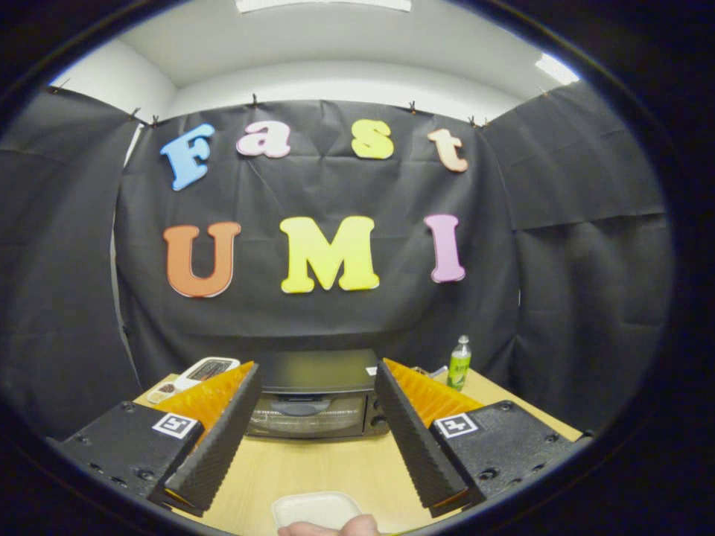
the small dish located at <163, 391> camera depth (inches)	17
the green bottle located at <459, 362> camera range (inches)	24
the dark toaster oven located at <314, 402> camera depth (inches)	15
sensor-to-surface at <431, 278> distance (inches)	36
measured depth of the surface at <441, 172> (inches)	39
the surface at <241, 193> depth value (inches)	31
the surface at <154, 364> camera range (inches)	24
